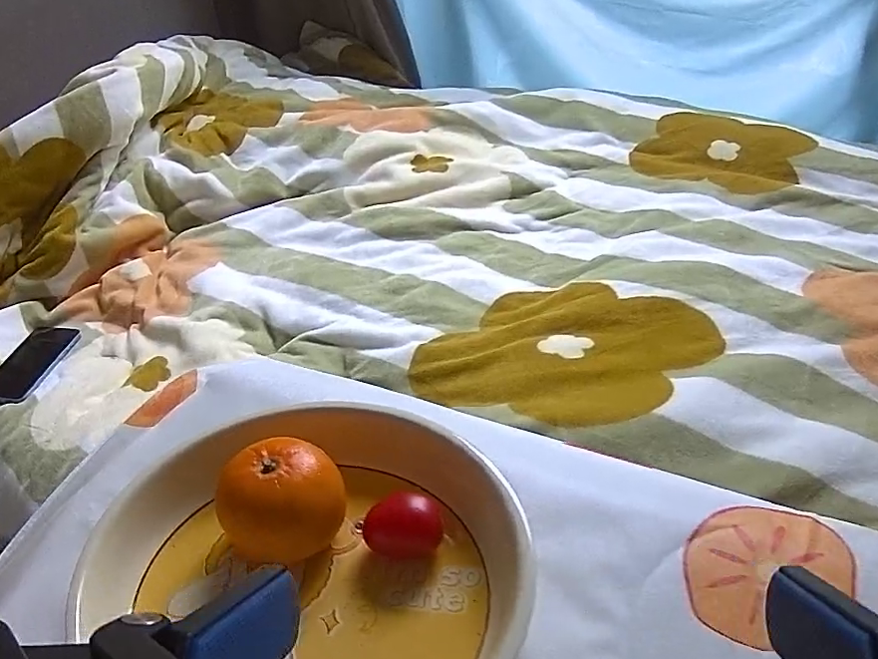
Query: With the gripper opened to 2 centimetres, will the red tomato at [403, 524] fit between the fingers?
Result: no
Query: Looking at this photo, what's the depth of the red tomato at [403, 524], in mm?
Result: Roughly 306 millimetres from the viewpoint.
